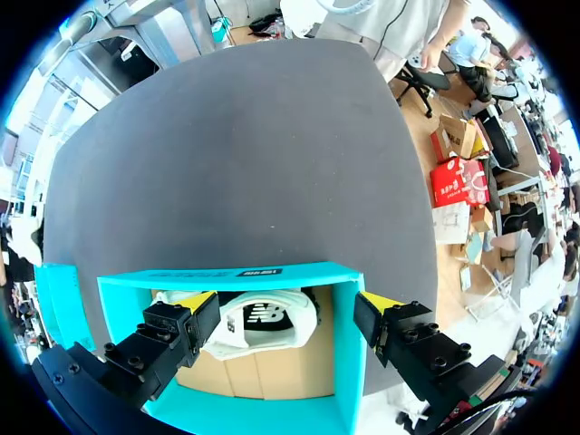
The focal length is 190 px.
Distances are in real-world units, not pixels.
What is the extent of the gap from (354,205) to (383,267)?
0.126m

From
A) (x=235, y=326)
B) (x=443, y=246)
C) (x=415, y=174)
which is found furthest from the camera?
(x=443, y=246)

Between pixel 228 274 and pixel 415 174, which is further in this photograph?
pixel 415 174

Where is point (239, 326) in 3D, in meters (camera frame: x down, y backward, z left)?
(0.128, -0.204, 0.059)

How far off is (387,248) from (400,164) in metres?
0.175

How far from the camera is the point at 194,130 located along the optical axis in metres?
0.350

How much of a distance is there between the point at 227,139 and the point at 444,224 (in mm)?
1267

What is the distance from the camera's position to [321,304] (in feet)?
0.986

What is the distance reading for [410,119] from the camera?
117.1cm

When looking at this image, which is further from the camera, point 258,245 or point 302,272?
point 258,245

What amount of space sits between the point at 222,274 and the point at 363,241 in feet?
0.773

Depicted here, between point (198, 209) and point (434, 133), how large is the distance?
5.484 feet

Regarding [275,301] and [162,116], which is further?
[162,116]

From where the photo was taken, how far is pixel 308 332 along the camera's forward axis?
0.649ft

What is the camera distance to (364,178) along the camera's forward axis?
329 mm

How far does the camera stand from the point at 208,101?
35.9 centimetres

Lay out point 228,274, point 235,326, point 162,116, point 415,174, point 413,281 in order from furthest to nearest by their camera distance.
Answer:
1. point 162,116
2. point 415,174
3. point 413,281
4. point 228,274
5. point 235,326

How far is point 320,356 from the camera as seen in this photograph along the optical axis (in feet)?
0.940

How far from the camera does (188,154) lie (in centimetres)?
34.2

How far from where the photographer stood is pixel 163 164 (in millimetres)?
341

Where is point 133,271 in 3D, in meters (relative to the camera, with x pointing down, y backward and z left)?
(0.110, -0.312, 0.344)

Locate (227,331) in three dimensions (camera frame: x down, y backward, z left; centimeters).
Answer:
(13.6, -20.2, 7.5)

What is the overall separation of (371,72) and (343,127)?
0.816 feet
